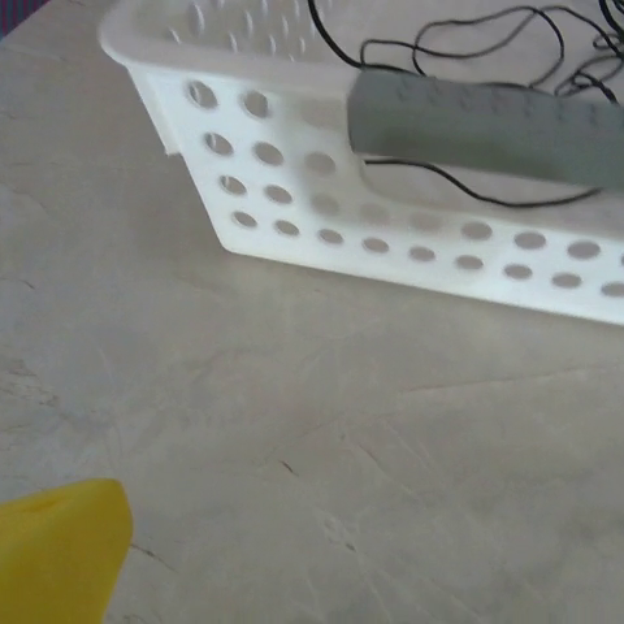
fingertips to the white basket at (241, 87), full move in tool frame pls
3.1 centimeters left, 6.8 centimeters up, 5.5 centimeters forward
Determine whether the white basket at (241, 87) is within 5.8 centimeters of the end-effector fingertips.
nope
